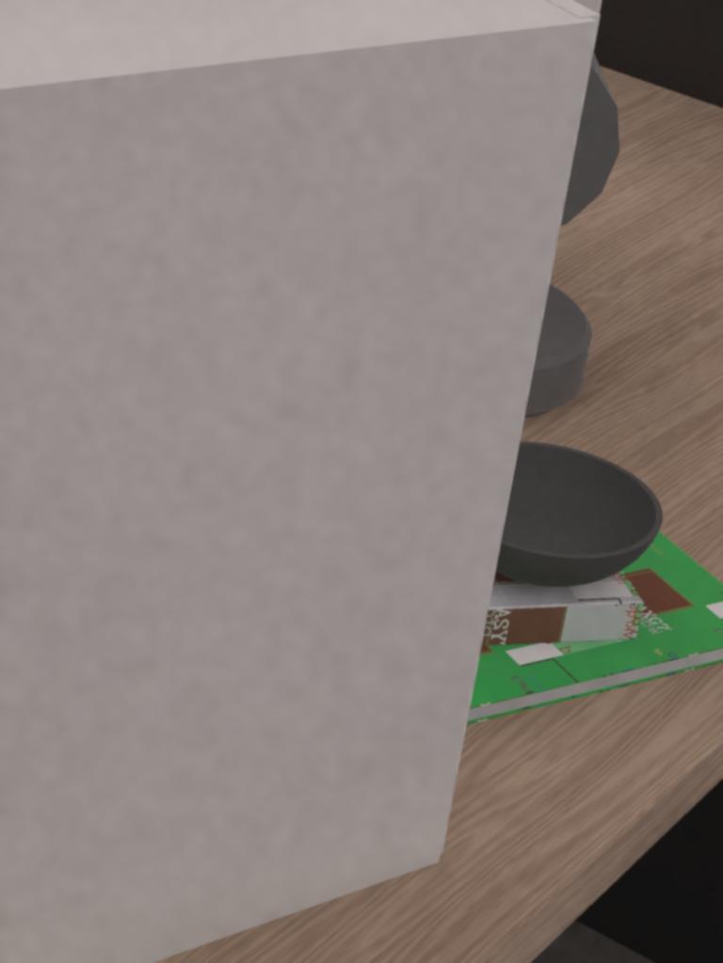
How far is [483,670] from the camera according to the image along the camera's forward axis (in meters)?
1.080

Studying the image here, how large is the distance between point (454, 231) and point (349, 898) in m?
0.279

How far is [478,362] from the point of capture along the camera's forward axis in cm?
84.9

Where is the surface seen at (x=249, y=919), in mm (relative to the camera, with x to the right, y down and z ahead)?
(-42, 163, 920)

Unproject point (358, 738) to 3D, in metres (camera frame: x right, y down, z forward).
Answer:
(-0.001, 0.095, 0.907)

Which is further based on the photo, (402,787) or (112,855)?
(402,787)

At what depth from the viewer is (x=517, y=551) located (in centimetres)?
107.2

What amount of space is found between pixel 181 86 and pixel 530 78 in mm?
135

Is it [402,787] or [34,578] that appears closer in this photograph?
[34,578]

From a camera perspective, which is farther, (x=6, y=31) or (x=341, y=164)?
(x=341, y=164)

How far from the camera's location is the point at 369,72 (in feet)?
2.486

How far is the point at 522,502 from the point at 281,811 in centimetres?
29.6

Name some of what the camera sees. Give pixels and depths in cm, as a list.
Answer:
- bowl [573, 517]: 115.2 cm

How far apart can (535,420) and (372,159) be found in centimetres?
55.1

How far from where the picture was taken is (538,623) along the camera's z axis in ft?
3.603

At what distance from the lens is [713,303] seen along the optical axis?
1.480 meters

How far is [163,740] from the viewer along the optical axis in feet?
2.776

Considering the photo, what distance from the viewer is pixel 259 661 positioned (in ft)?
2.807
